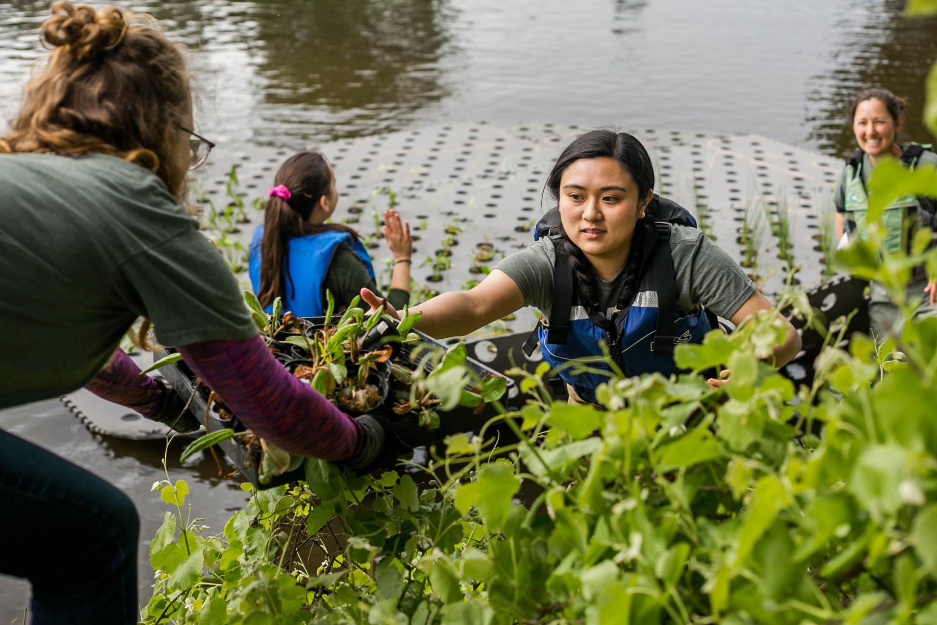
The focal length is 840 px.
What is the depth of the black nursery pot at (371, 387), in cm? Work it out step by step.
Endpoints: (335, 404), (388, 369)
Real span ≈ 9.7 cm
Span in pixels = √((388 - 335)² + (404 - 369)²) = 64 px
Depth = focal length × real span / span in pixels = 840 × 9.7 / 64 = 127.3 cm
